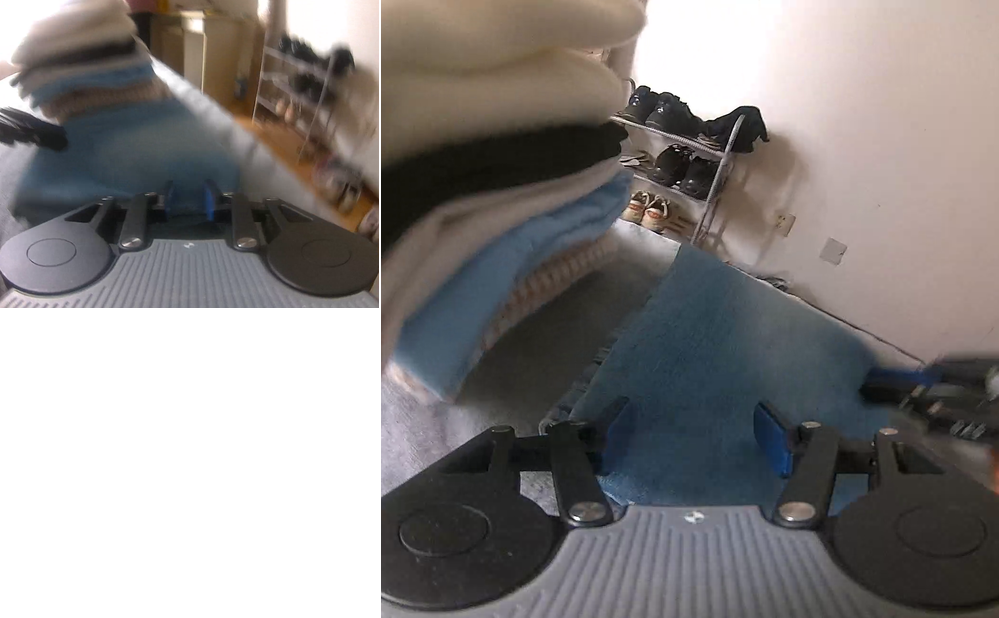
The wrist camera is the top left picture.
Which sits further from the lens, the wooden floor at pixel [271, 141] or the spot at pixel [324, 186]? the wooden floor at pixel [271, 141]
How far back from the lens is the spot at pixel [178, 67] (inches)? roughly 54 inches
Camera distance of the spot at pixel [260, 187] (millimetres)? roughly 236 millimetres
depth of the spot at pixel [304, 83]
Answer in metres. roughly 0.81 metres
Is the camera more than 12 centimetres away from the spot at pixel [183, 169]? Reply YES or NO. YES
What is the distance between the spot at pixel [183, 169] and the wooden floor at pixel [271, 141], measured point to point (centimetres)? roughly 100 centimetres
